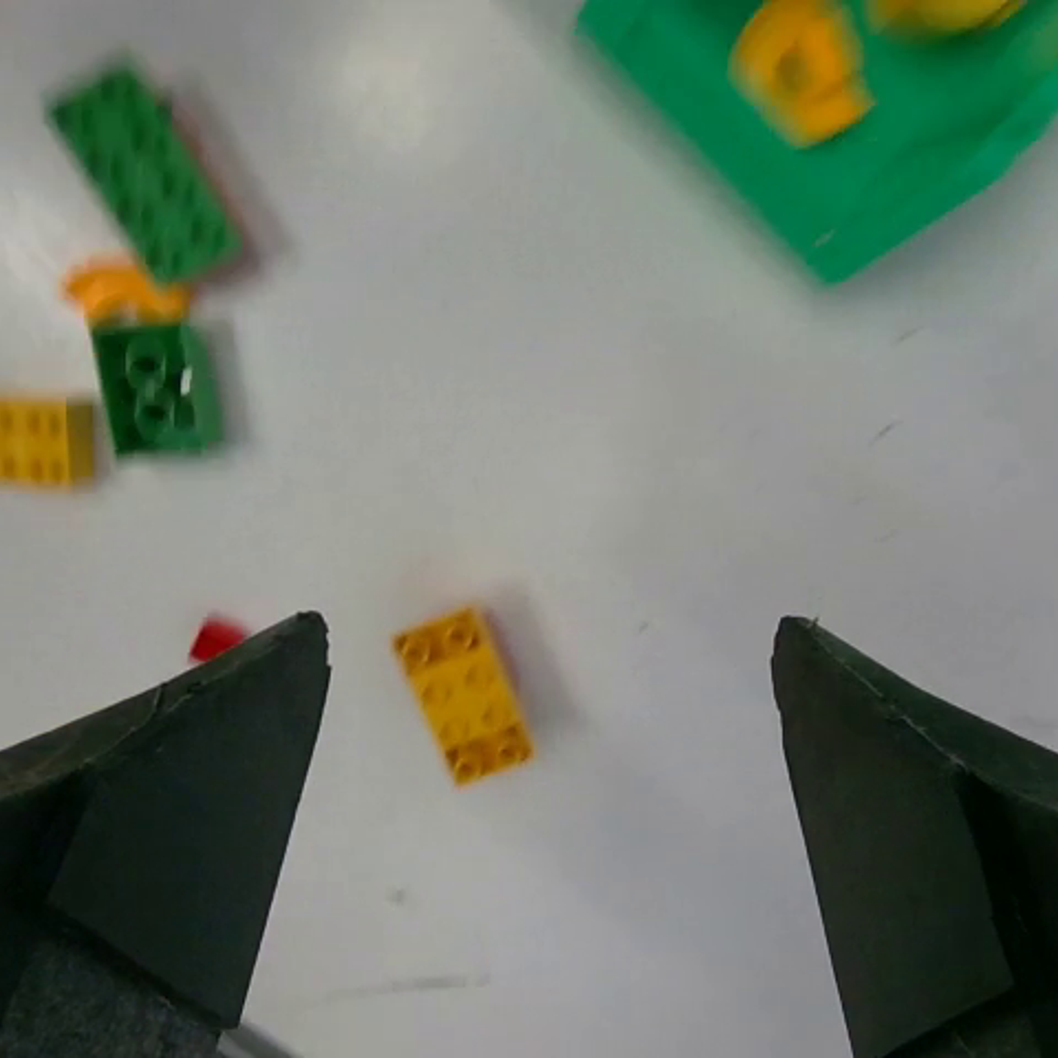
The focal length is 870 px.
**Give me the width of the green block at (111, 120), please. Round it.**
The green block at (111, 120): about 3 centimeters.

**distance camera the yellow brick at (34, 441)
Round it.**
The depth is 30 centimeters.

**What is the depth value of the green block at (111, 120)? Round it.**
27 centimeters, roughly.

